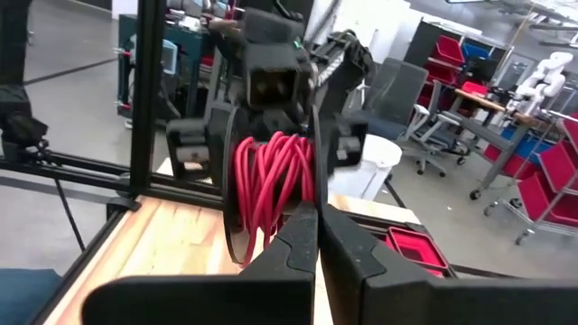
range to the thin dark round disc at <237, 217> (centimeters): 12.4
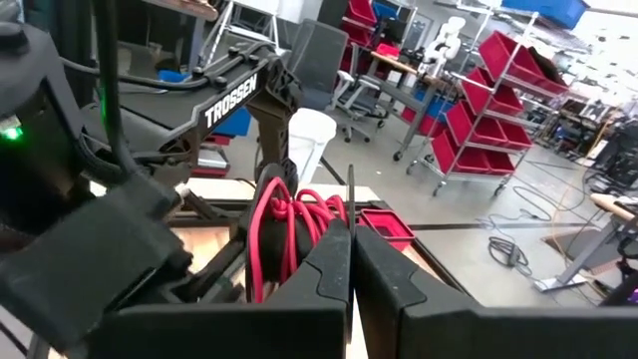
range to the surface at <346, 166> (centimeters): 321.7
